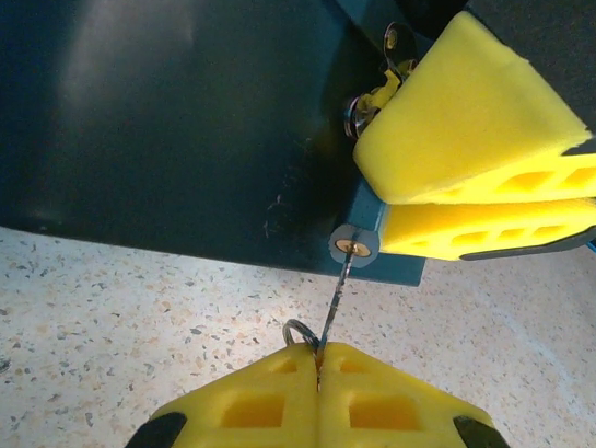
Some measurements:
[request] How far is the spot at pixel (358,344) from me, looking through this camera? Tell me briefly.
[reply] Its depth is about 237 mm.
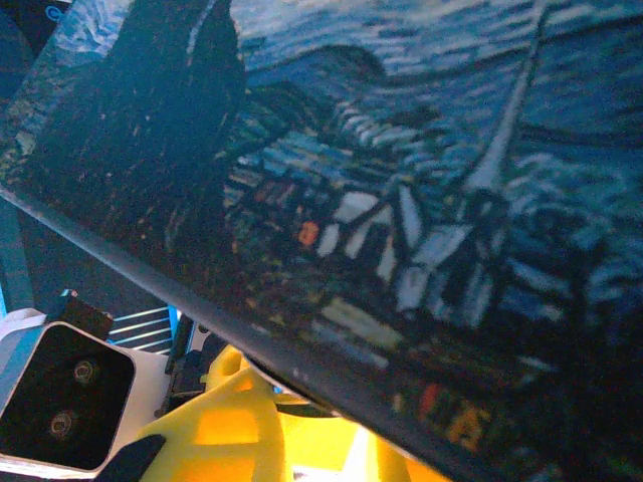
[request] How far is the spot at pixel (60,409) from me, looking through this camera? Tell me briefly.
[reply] Its depth is about 131 mm.
